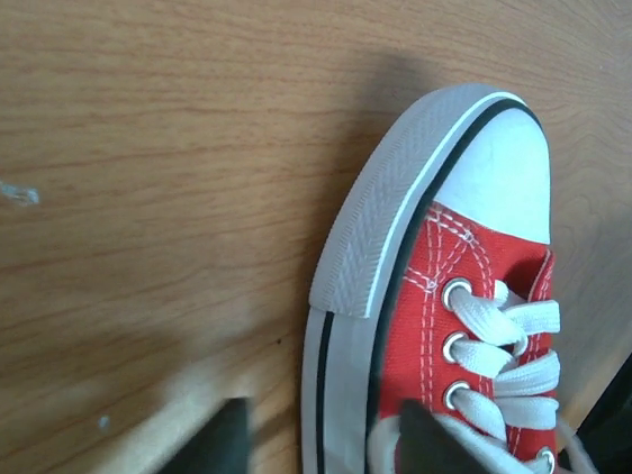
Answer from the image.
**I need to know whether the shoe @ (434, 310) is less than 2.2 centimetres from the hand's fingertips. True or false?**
False

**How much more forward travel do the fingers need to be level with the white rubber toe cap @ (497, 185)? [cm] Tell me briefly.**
The white rubber toe cap @ (497, 185): 5.2 centimetres.

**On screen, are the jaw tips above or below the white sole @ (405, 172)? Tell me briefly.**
In the image, the jaw tips are below the white sole @ (405, 172).

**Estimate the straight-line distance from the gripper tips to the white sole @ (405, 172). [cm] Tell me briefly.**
6.9 centimetres away.

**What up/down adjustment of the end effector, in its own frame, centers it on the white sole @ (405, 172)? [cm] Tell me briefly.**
Go 4.4 centimetres up.

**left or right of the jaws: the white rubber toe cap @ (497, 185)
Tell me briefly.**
Easy: right.

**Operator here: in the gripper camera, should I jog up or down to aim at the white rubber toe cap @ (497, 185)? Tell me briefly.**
Camera frame says up.

